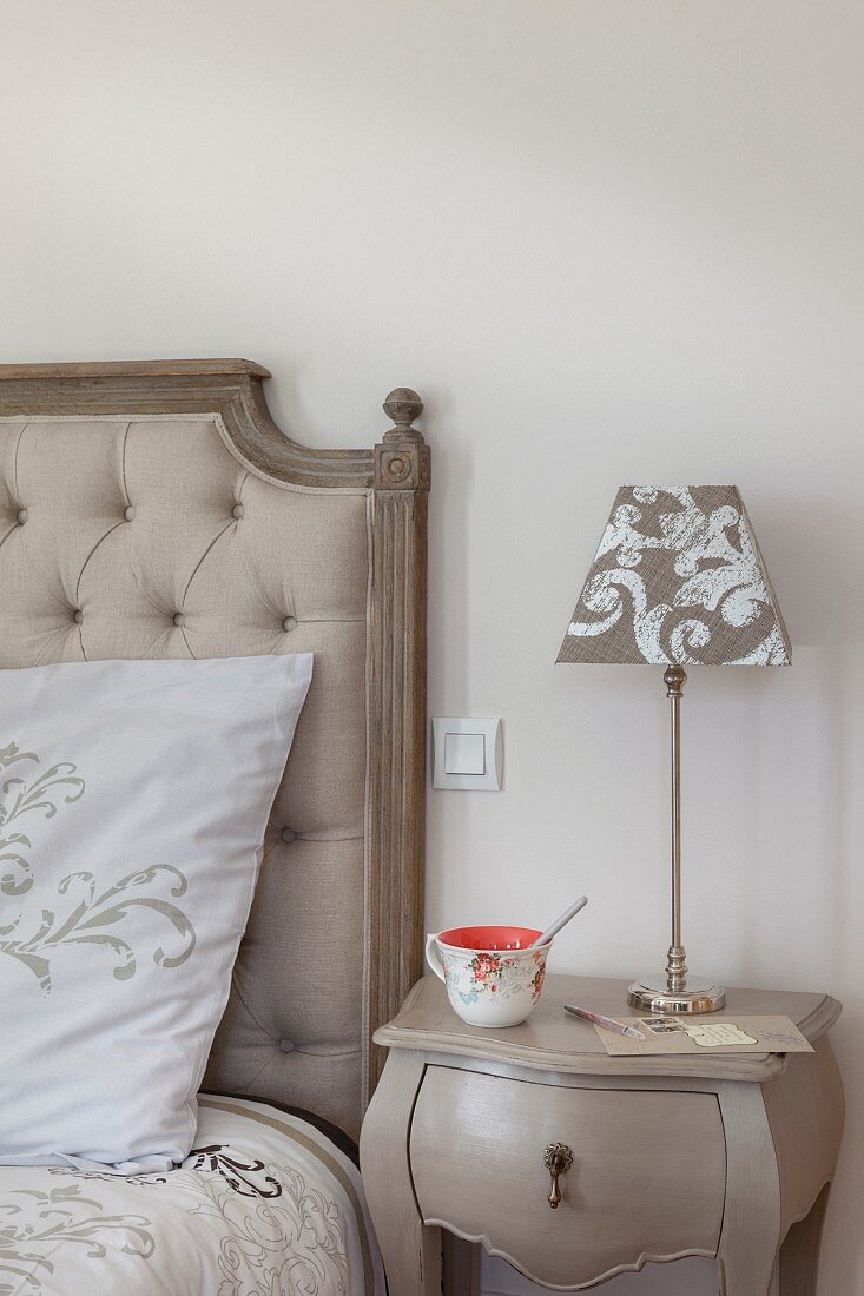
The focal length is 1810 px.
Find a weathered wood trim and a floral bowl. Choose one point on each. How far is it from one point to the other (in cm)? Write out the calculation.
Weathered wood trim: pixel (395, 721), depth ≈ 202.1 cm
Floral bowl: pixel (489, 972), depth ≈ 177.6 cm
Difference in the image plane ≈ 25.6 cm
Depth difference = 202.1 - 177.6 = 24.5 cm
Distance = √(difference in the image plane² + depth difference²) = √(25.6² + 24.5²) = 35.4 cm
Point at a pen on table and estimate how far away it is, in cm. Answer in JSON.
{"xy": [605, 1022], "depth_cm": 179.0}
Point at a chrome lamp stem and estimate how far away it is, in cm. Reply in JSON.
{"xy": [674, 964], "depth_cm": 186.5}
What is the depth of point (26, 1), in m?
2.18
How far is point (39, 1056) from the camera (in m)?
1.76
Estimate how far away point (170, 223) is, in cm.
215.0
